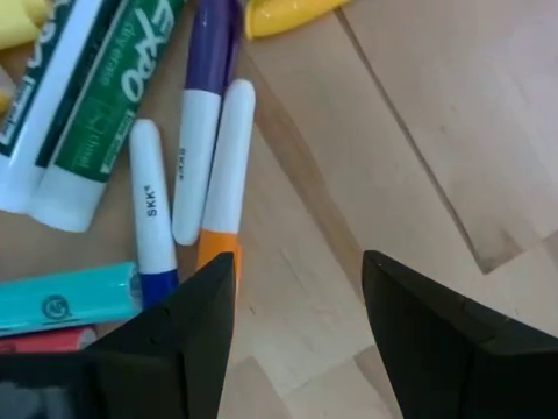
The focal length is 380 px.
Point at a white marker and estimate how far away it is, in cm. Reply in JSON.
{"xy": [227, 163], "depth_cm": 12.6}
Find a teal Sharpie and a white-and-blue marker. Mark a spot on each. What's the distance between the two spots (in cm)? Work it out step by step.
Teal Sharpie: pixel (16, 309), depth ≈ 11.7 cm
White-and-blue marker: pixel (149, 207), depth ≈ 12.4 cm
Gap across the image ≈ 5.0 cm
Depth gap = 12.4 - 11.7 = 0.7 cm
Total distance = √(gap across the image² + depth gap²) = √(5.0² + 0.7²) = 5.0 cm
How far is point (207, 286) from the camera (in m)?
0.081
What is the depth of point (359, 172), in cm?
13.5
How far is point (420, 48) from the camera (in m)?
0.134
